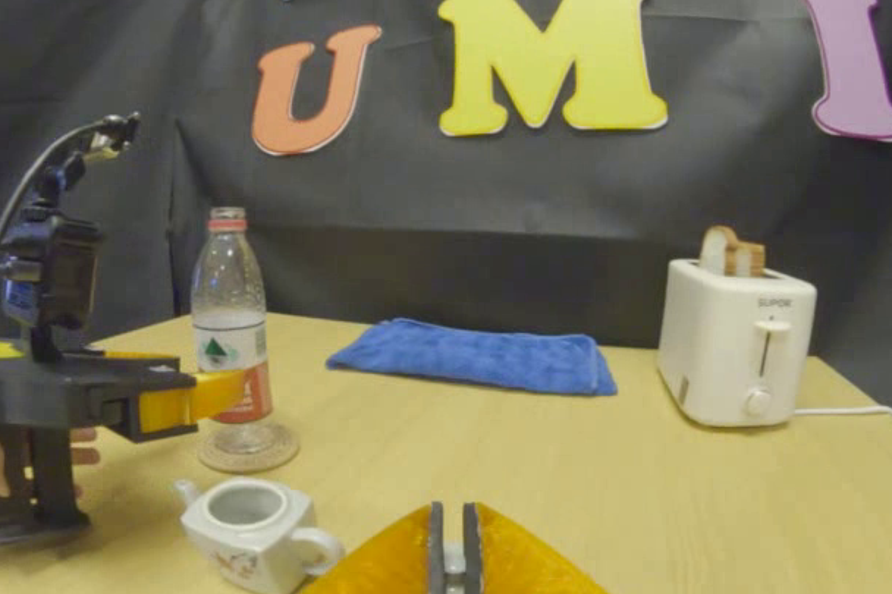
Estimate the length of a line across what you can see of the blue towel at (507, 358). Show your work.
Physical size ~ 35.3 cm
Edge pixels: (349, 345), (608, 367)
Size in the image = sqrt((608 - 349)**2 + (367 - 345)**2) = 260 px
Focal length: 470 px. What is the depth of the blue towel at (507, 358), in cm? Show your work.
Distance from the camera = focal length * physical size / size in the image = 470 * 35.3 / 260 = 63.8 cm
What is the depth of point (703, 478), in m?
0.31
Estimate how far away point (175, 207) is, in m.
1.00
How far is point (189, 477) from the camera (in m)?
0.31
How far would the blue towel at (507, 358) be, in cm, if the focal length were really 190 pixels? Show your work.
Distance from the camera = focal length * physical size / size in the image = 190 * 35.3 / 260 = 25.8 cm
